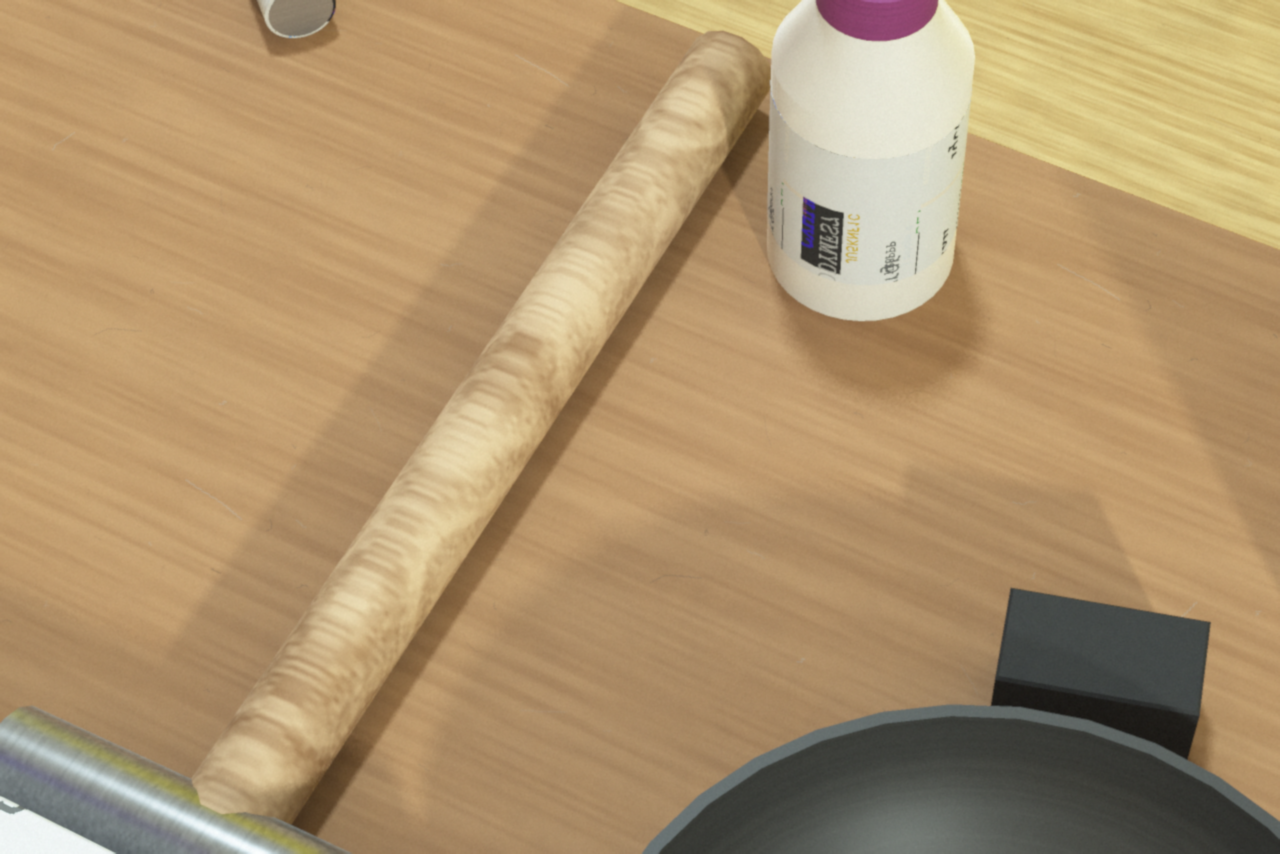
(1) what depth is the block at (1104, 666) at
[A] 1080 millimeters [B] 637 millimeters
Solution: [B] 637 millimeters
(2) Which is further off, the surface at (762, 42) or the surface at (768, 67)?
[A] the surface at (762, 42) [B] the surface at (768, 67)
Solution: [A] the surface at (762, 42)
(3) What's the depth of the surface at (1029, 851) in this frame?
[A] 623 millimeters [B] 299 millimeters
Solution: [A] 623 millimeters
(4) Distance between the surface at (768, 67) and the block at (1104, 666) please
[A] 213 millimeters [B] 112 millimeters [C] 406 millimeters
Solution: [A] 213 millimeters
(5) How far off is the surface at (766, 313) from the surface at (1029, 851)?
[A] 179 millimeters [B] 90 millimeters [C] 355 millimeters
Solution: [A] 179 millimeters
